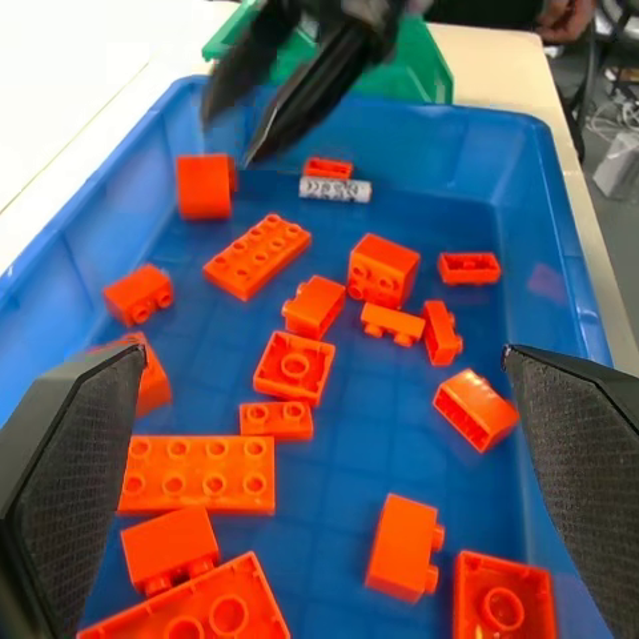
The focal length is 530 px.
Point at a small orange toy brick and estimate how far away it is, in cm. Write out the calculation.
Position in the image: (402, 573)
Endpoints: (397, 598), (419, 503)
Apparent span = √((419 - 397)² + (598 - 503)²) = 98 px
Actual span ≈ 3.2 cm
Distance = focal length × actual span / apparent span = 530 × 3.2 / 98 = 17.3 cm
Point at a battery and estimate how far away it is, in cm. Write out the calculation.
Position in the image: (313, 187)
Endpoints: (299, 186), (371, 192)
Apparent span = √((371 - 299)² + (192 - 186)²) = 72 px
Actual span ≈ 4.4 cm
Distance = focal length × actual span / apparent span = 530 × 4.4 / 72 = 32.4 cm
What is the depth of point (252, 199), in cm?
33.4
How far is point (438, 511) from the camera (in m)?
0.20
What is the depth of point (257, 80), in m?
0.27
